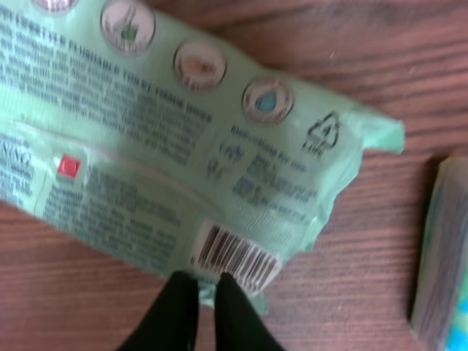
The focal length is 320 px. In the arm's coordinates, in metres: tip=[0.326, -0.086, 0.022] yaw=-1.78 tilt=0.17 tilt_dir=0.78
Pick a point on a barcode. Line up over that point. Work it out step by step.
Barcode: at (226, 253)
Where the gripper would land: (201, 270)
Gap right in the image ≈ 0.008 m
Gap up in the image ≈ 0.007 m
Image right, in the arm's axes = (cos(yaw), sin(yaw)) = (cos(-1.78), sin(-1.78)) = (-0.208, -0.978)
Image up, in the arm's axes = (-sin(yaw), cos(yaw)) = (0.978, -0.208)
Move = gap right × image right + gap up × image up = 0.008 × (-0.208, -0.978) + 0.007 × (0.978, -0.208) = (0.005, -0.009) m
Goal = tip + move = (0.326, -0.086) + (0.005, -0.009) = (0.331, -0.095) m
Length of the move = √(0.005² + (-0.009)²) = 0.010 m
Lined up before moving (within 0.02 m)? 0.010 < 0.02, so yes
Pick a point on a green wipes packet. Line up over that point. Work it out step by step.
Green wipes packet: at (176, 152)
Where the gripper would land: (201, 270)
Gap right in the image ≈ -0.008 m
Gap up in the image ≈ 0.039 m
Image right, in the arm's axes = (cos(yaw), sin(yaw)) = (cos(-1.78), sin(-1.78)) = (-0.208, -0.978)
Image up, in the arm's axes = (-sin(yaw), cos(yaw)) = (0.978, -0.208)
Move = gap right × image right + gap up × image up = -0.008 × (-0.208, -0.978) + 0.039 × (0.978, -0.208) = (0.040, 0.000) m
Goal = tip + move = (0.326, -0.086) + (0.040, 0.000) = (0.366, -0.086) m
Length of the move = √(0.040² + 0.000²) = 0.040 m
Lined up before moving (within 0.02 m)? 0.040 ≥ 0.02, so no
